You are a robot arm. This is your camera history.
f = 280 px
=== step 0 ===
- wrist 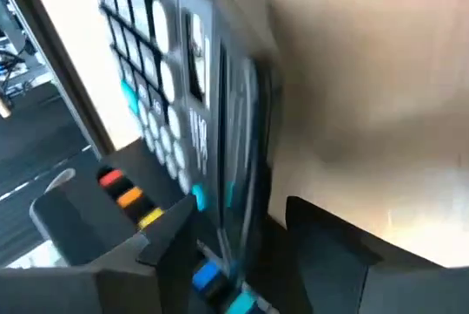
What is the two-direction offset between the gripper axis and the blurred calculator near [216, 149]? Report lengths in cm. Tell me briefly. You'd go 1.1 centimeters to the left and 2.5 centimeters up.
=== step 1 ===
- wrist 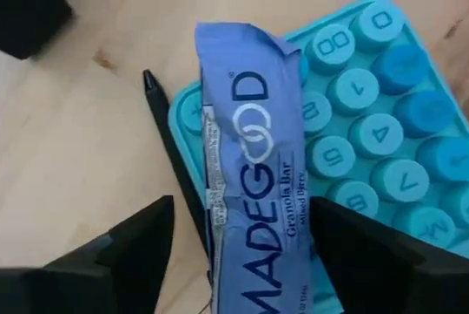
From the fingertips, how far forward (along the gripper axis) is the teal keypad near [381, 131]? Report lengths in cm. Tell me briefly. About 0.7 centimeters along the axis.
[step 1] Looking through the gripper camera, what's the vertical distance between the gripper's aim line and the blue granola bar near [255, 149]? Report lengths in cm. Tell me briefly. Around 2.6 centimeters up, I think.
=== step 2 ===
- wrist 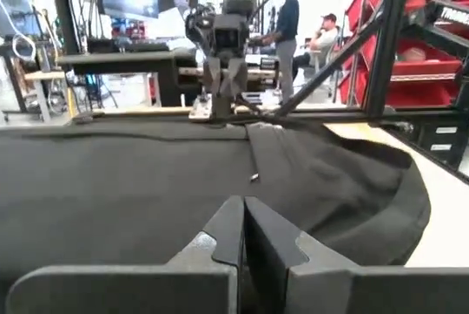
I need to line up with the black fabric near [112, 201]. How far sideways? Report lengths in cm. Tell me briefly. Close to 8.0 centimeters to the left.
